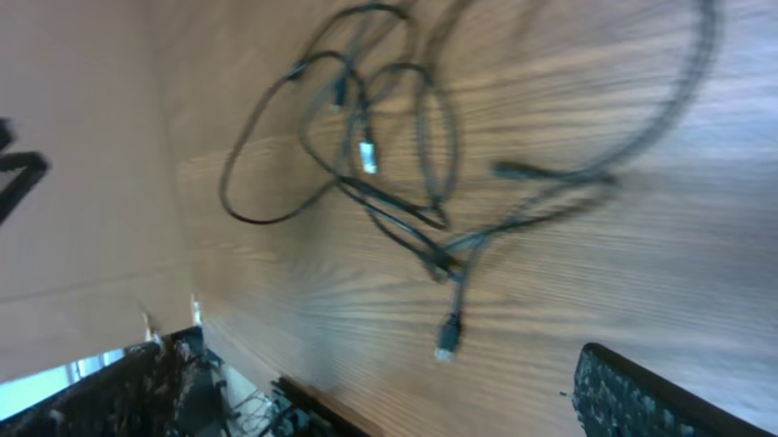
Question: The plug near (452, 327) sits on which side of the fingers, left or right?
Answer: For the plug near (452, 327), it's right.

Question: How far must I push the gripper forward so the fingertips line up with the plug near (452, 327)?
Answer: Something like 0.194 m.

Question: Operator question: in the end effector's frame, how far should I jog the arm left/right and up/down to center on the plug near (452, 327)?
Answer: Move the gripper 0.056 m to the right and 0.154 m down.

